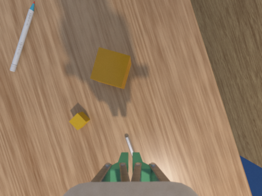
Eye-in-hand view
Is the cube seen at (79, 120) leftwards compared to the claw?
yes

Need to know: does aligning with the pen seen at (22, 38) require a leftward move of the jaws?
yes

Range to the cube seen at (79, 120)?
216 mm

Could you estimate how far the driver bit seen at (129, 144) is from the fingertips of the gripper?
66 mm

